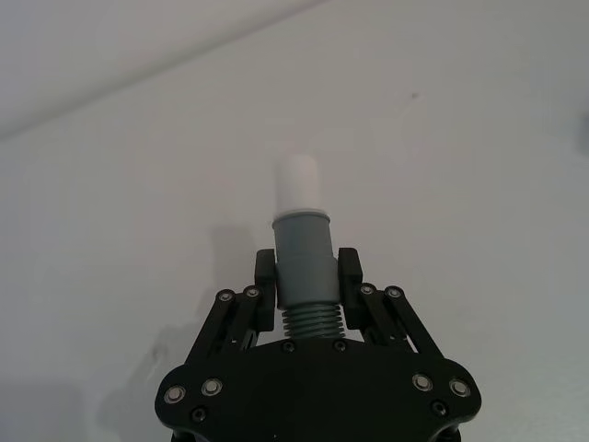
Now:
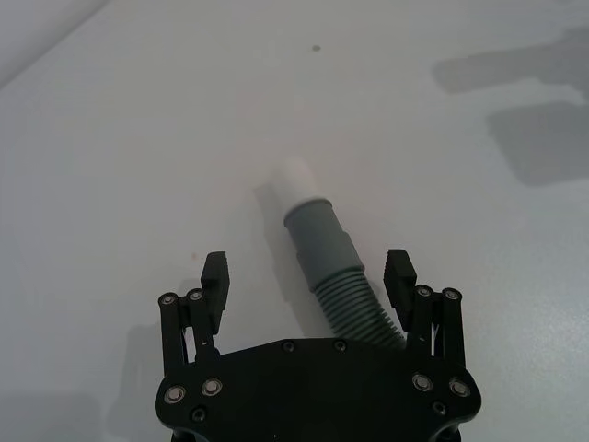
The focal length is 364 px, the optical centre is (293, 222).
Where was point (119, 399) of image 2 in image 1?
[185, 292]
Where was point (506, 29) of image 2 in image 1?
out of view
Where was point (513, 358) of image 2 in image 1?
[548, 395]
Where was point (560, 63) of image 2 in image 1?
out of view
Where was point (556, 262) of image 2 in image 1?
out of view
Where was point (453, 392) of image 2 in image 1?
on the gripper
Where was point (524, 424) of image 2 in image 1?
out of view
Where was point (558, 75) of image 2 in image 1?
out of view
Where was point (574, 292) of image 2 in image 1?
out of view
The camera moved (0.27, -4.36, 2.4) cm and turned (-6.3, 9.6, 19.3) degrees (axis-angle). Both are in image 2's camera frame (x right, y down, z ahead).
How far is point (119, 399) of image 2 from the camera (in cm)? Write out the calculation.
Match in image 1: (185, 292)
Lens distortion: small
Without the rotation = (185, 292) rotated by (6.3, -9.6, -19.3) degrees = (143, 298)
Shift in y = 298 - 399 = -101 px
Pixels from centre = 298 - 222 = 76 px
Depth = (focal length * move down - pixels from centre * move ahead) / shift = (364 * (-4.36) - 76 * 2.4) / (-101) = (-1587.04 - 182.4) / (-101) = -1769.44 / (-101) = 17.5 cm
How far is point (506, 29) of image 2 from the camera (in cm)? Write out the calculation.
Match in image 1: out of view, so can't triangulate
Estimated depth ~ 30.5 cm
